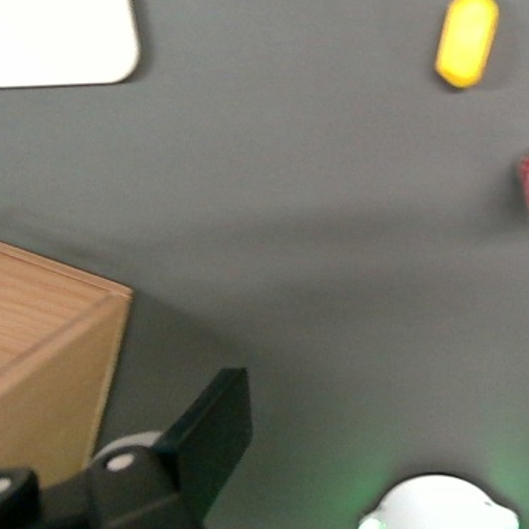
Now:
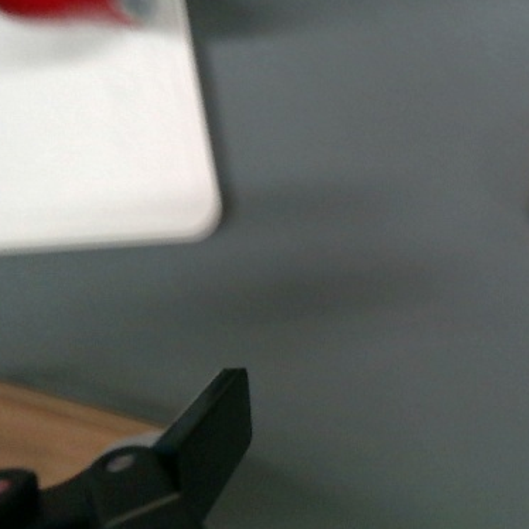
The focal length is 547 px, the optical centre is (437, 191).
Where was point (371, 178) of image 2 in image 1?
[282, 35]
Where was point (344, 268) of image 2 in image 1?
[258, 124]
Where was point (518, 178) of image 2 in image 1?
[420, 40]
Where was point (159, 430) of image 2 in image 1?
[89, 276]
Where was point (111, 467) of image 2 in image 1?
on the gripper
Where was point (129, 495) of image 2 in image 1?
on the gripper
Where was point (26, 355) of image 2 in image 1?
out of view
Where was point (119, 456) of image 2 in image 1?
on the gripper
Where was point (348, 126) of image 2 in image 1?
out of view
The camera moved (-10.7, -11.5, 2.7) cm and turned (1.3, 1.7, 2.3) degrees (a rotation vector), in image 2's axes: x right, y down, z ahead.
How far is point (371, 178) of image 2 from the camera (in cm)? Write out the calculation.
Match in image 1: (282, 35)
Lens distortion: small
Corrected for the turn = (282, 35) rotated by (-1.3, -1.7, -2.3) degrees = (259, 54)
Parallax in y = 54 − 178 = -124 px
Pixels from centre = 54 − 191 = -137 px
Depth = (focal length × move down − pixels from centre × move ahead) / parallax = (547 × (-11.5) − (-137) × 2.7) / (-124) = (-6290.5 − (-369.9)) / (-124) = -5920.6 / (-124) = 47.7 cm
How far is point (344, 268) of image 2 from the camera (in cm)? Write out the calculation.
Match in image 1: (258, 124)
Lens distortion: small
Corrected for the turn = (258, 124) rotated by (-1.3, -1.7, -2.3) degrees = (238, 144)
Parallax in y = 144 − 268 = -124 px
Pixels from centre = 144 − 191 = -47 px
Depth = (focal length × move down − pixels from centre × move ahead) / parallax = (547 × (-11.5) − (-47) × 2.7) / (-124) = (-6290.5 − (-126.9)) / (-124) = -6163.6 / (-124) = 49.7 cm
